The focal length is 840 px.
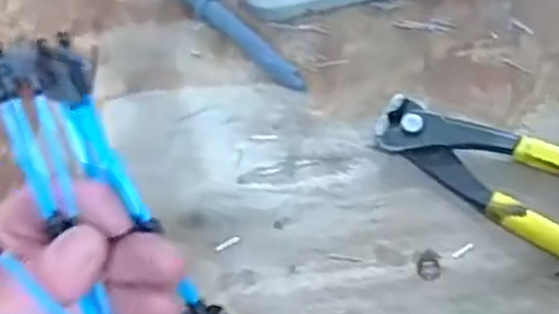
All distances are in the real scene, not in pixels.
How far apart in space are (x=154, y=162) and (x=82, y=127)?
94mm

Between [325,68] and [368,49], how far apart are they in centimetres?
2.5

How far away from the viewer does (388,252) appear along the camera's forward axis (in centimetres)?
36.5

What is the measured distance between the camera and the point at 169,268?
291 mm

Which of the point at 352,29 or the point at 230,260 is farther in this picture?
the point at 352,29

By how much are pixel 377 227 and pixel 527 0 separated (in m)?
0.149

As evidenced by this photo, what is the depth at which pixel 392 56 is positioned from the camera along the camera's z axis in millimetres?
411

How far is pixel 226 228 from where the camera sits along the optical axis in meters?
0.373

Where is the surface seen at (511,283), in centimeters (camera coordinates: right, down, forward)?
(10.0, 5.5, 35.4)

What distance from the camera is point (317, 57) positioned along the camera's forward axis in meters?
0.410

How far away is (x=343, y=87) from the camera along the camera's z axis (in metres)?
0.403

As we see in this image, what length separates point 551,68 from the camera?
1.319 ft

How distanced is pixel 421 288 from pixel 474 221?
0.039m

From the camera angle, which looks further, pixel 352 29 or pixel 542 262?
pixel 352 29

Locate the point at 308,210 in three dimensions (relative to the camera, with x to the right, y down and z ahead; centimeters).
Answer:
(1.3, 2.4, 37.9)

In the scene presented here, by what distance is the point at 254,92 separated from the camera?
40.6 centimetres

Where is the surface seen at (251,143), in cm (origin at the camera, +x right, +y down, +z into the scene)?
(-1.3, -0.6, 39.5)

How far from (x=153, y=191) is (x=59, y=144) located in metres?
0.094

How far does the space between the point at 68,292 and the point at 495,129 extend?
0.200 meters

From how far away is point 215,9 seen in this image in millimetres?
416
